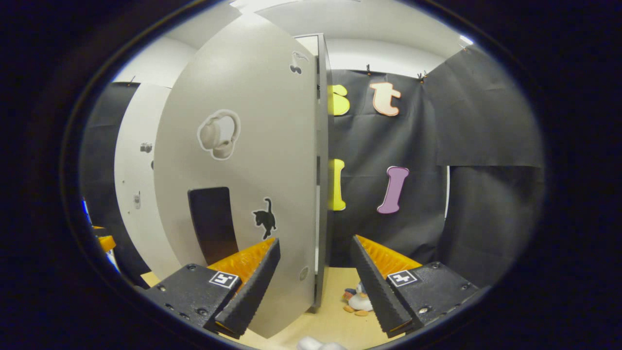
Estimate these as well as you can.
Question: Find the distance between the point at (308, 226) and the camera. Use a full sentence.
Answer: Seen from the camera, the point at (308, 226) lies at a depth of 10.2 inches.

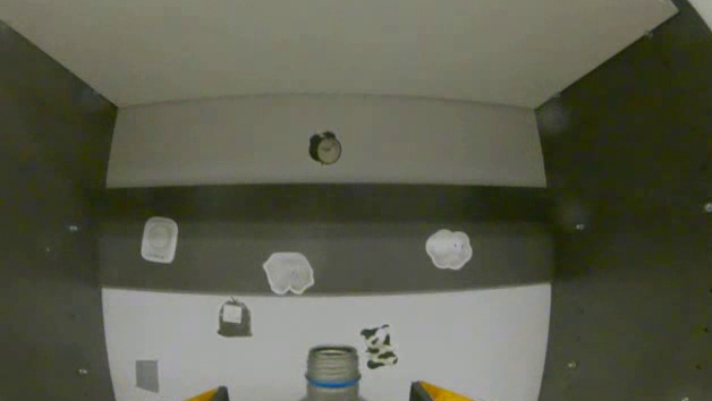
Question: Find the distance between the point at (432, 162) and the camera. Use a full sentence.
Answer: Seen from the camera, the point at (432, 162) lies at a depth of 14.0 inches.

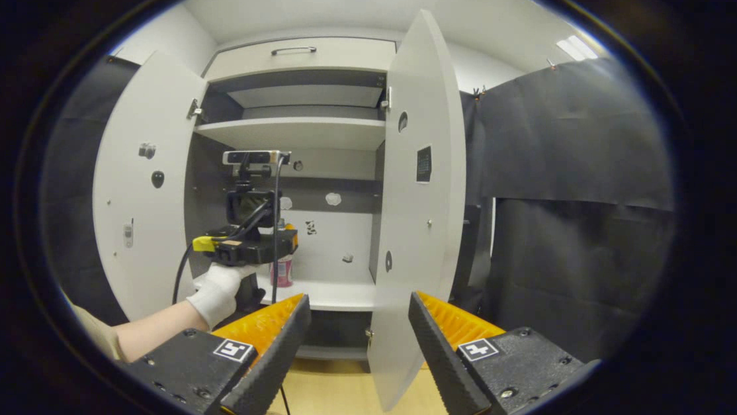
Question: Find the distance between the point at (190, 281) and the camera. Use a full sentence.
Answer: Seen from the camera, the point at (190, 281) lies at a depth of 14.1 inches.

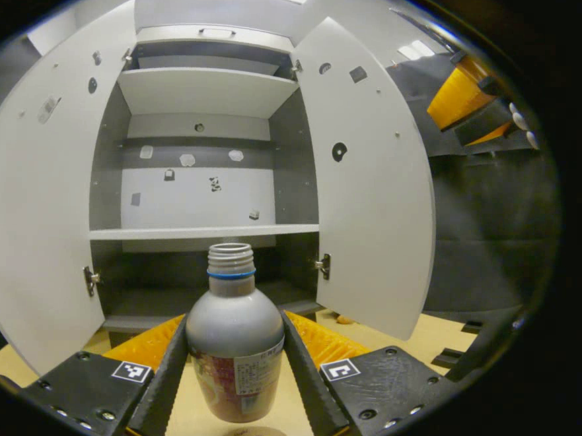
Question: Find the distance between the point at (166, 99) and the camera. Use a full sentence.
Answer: Seen from the camera, the point at (166, 99) lies at a depth of 17.4 inches.

